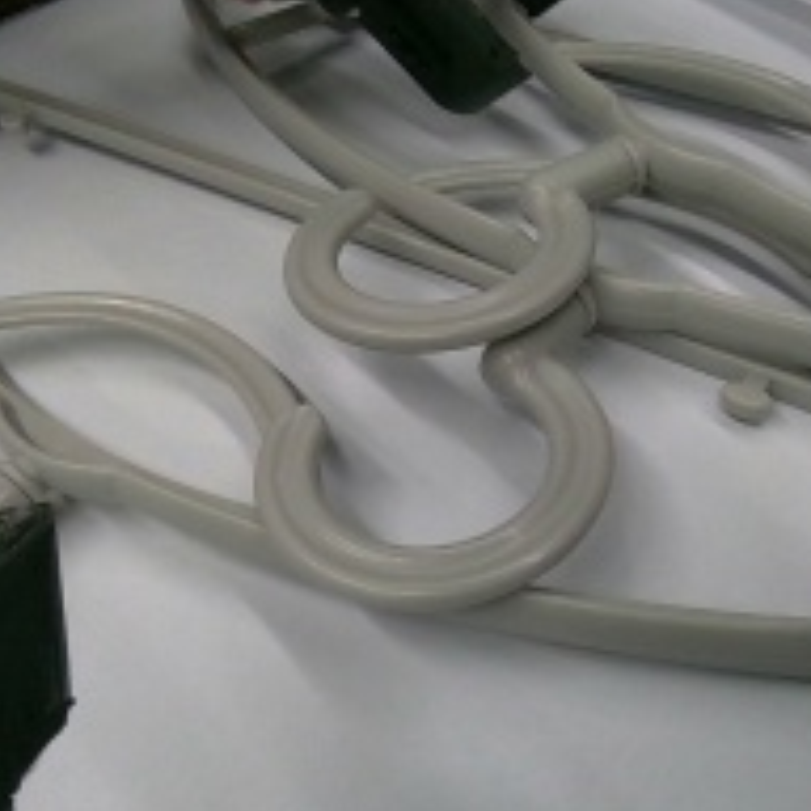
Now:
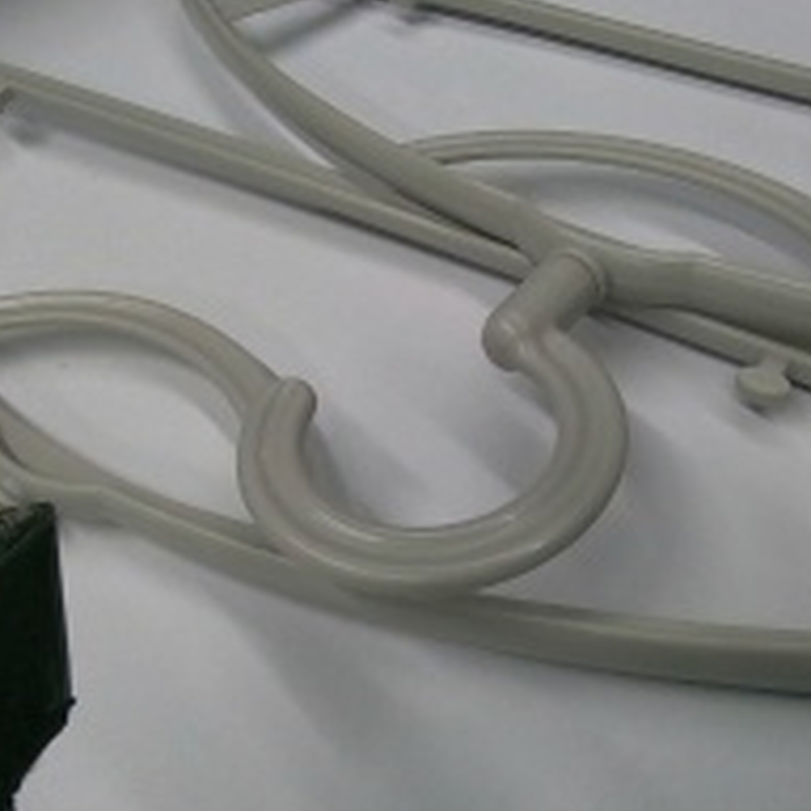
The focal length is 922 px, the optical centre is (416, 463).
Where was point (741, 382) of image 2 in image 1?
[725, 395]
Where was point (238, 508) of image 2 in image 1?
[247, 498]
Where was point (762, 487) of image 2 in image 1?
[744, 489]
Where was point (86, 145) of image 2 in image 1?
[105, 161]
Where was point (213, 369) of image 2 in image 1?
[225, 369]
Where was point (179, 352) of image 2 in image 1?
[193, 353]
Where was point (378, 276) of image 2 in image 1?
[383, 289]
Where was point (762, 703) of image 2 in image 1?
[742, 684]
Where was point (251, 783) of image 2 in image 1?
[256, 752]
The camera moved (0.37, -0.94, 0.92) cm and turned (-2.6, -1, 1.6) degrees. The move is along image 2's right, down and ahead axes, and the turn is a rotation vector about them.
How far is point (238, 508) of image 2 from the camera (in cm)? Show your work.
Same point in image 1: (247, 498)
Lens distortion: small
Corrected for the turn = (247, 498) rotated by (2.6, 1, -1.6) degrees = (264, 461)
Shift in y = 461 - 508 = -47 px
Pixels from centre = 461 - 463 = -2 px
Depth = (focal length * move down - pixels from centre * move ahead) / shift = (922 * (-0.94) - (-2) * 0.92) / (-47) = (-866.68 - (-1.84)) / (-47) = -864.84 / (-47) = 18.4 cm
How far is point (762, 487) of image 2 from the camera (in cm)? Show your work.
Same point in image 1: (744, 489)
Lens distortion: small
Corrected for the turn = (744, 489) rotated by (2.6, 1, -1.6) degrees = (762, 438)
Shift in y = 438 - 487 = -49 px
Pixels from centre = 438 - 463 = -25 px
Depth = (focal length * move down - pixels from centre * move ahead) / shift = (922 * (-0.94) - (-25) * 0.92) / (-49) = (-866.68 - (-23)) / (-49) = -843.68 / (-49) = 17.2 cm
